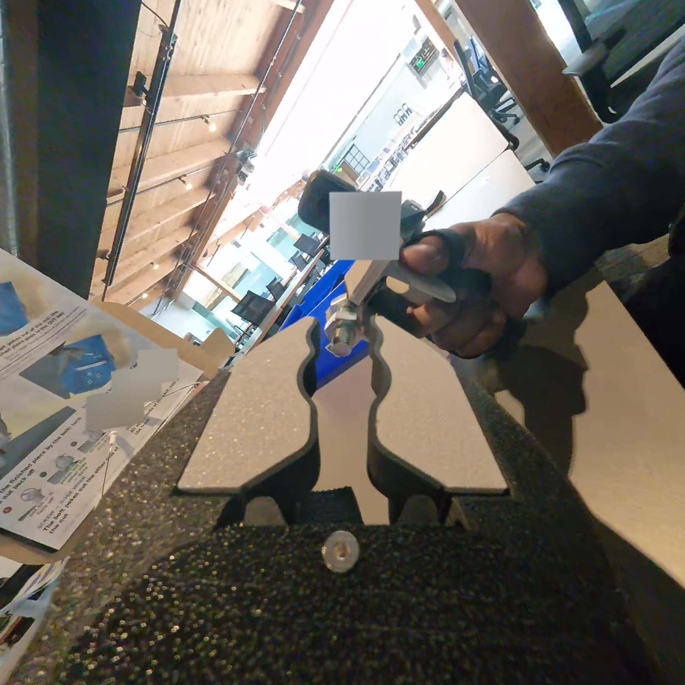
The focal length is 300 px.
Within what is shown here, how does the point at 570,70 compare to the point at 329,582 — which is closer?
the point at 329,582

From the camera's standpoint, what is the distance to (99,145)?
2.259 m

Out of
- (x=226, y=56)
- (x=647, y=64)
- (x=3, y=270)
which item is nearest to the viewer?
(x=3, y=270)

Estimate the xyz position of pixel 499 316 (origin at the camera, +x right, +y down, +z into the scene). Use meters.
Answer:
(0.118, -0.019, 0.225)

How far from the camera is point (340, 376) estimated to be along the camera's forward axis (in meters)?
0.482

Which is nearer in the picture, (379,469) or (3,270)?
(379,469)

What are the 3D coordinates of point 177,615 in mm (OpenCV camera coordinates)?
(-23, 38, 42)

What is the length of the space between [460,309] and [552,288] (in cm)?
9.2

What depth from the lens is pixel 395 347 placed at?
10.4cm

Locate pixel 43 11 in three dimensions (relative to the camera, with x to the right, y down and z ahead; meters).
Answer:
(-1.692, -1.878, 1.769)

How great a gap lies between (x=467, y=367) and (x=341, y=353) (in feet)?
0.556

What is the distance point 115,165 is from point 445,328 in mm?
5343

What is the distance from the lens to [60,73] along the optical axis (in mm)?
1973

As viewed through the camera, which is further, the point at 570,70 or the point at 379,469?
the point at 570,70

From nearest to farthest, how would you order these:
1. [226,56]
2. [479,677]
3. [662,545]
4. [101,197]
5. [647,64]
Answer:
[479,677] < [662,545] < [647,64] < [101,197] < [226,56]

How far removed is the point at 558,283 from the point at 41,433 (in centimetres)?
60.1

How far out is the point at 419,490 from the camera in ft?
0.210

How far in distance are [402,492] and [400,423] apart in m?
0.016

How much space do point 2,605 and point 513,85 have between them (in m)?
3.900

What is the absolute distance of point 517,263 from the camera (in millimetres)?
222

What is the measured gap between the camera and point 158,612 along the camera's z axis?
0.138ft

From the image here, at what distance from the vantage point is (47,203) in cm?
267.3

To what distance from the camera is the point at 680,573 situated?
105 mm
